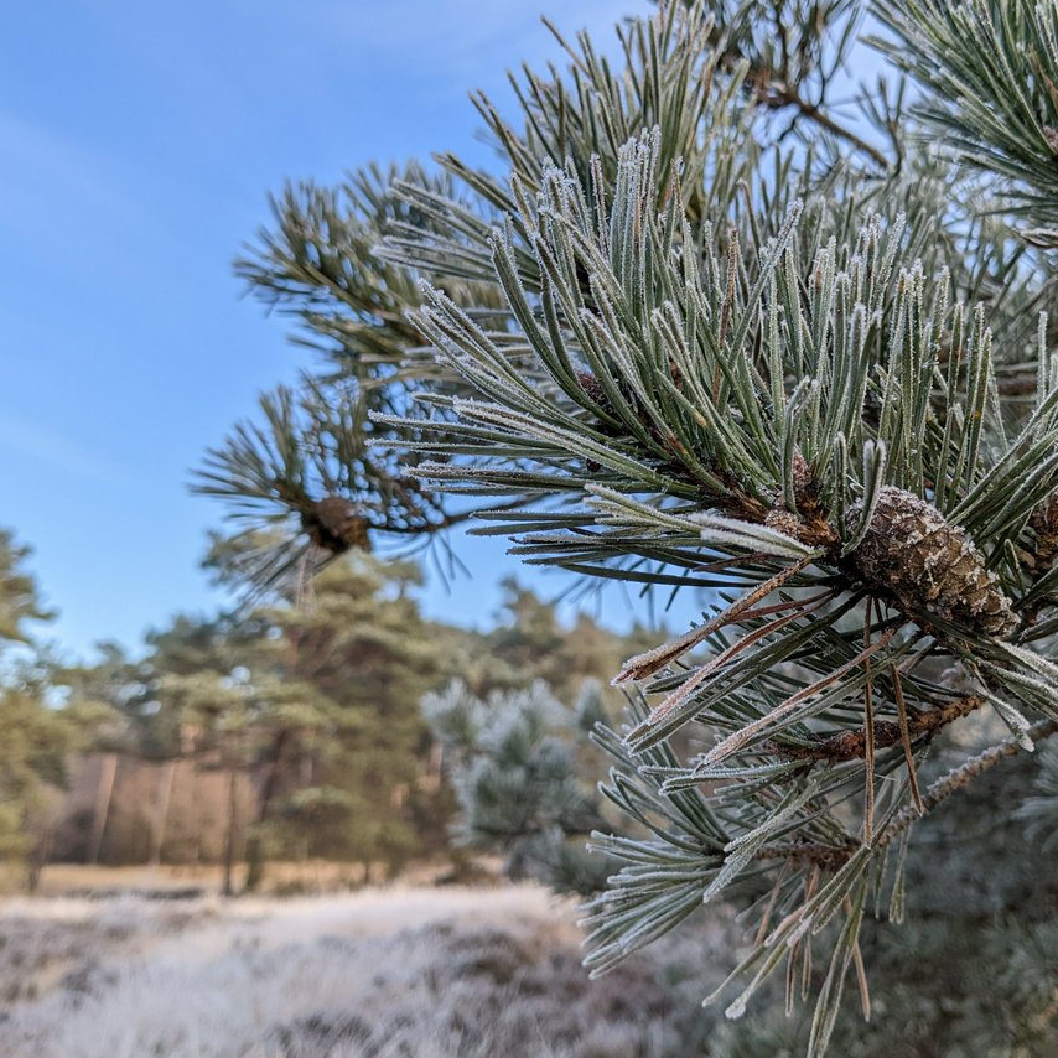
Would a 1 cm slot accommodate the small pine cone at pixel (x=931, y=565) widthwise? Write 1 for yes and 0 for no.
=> 0
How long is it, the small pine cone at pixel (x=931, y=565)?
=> 4.2 cm
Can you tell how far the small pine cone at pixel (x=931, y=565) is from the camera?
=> 25.7 cm
